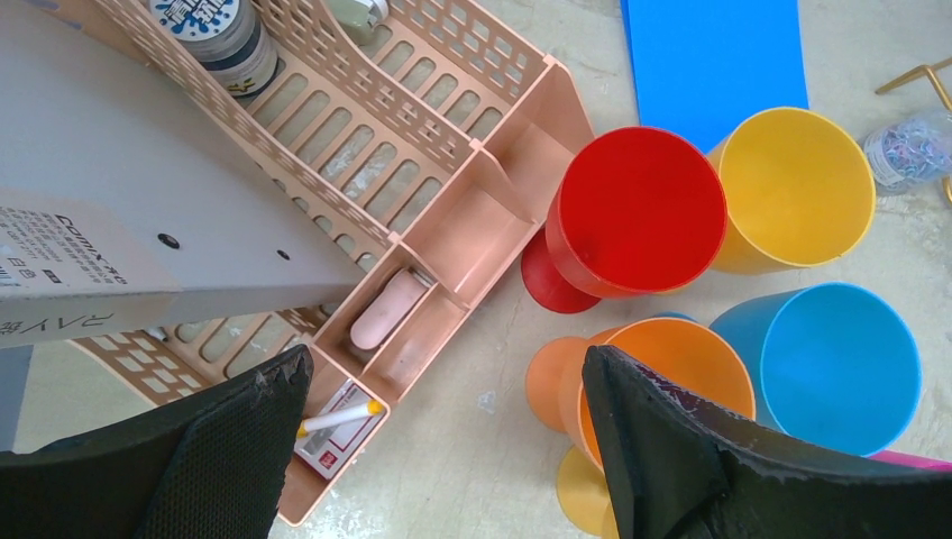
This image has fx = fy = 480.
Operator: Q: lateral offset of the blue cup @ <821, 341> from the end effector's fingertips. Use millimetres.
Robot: 199 right
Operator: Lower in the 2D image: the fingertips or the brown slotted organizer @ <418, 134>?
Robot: the fingertips
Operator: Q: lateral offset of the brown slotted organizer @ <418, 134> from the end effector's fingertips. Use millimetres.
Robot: 41 left
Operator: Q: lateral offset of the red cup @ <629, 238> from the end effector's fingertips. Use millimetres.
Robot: 97 right
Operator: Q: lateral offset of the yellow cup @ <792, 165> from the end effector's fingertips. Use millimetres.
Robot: 187 right
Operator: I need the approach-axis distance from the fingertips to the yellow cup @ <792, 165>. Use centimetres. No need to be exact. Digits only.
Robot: 15
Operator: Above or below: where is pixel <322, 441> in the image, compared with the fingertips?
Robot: below
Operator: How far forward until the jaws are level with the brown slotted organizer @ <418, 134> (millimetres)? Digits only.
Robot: 241
